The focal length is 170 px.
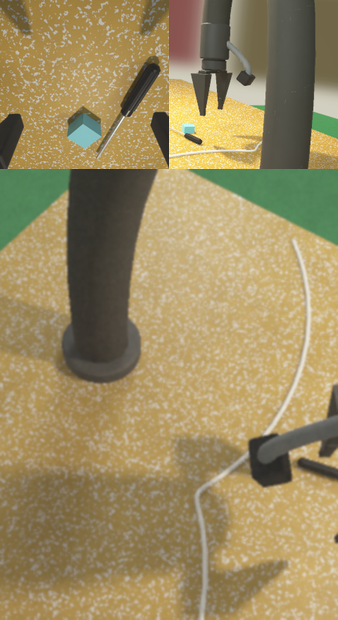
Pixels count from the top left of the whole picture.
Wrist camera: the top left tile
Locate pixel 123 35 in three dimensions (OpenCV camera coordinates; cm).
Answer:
(3.1, -3.8, 13.5)

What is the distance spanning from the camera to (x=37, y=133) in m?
0.192

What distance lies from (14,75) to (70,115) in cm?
6.7

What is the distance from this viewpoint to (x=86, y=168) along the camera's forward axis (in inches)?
8.68

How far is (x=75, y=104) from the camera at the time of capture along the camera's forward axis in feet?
0.556

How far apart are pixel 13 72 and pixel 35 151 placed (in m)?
0.105

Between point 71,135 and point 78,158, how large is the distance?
6.1cm

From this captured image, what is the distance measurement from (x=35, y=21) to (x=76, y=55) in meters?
0.040

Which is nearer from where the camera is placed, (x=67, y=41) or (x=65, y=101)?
(x=67, y=41)

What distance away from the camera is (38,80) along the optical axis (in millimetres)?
158

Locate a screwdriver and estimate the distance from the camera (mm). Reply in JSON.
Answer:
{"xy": [135, 97], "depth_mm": 151}

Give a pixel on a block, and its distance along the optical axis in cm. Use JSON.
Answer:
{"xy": [84, 131], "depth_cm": 16.5}

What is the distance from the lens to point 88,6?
12.6 centimetres

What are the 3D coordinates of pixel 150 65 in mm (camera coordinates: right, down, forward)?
(54, -15, 139)

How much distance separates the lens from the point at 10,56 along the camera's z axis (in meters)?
0.146

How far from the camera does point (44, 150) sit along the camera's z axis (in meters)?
0.205

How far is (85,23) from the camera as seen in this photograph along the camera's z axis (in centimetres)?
13.2
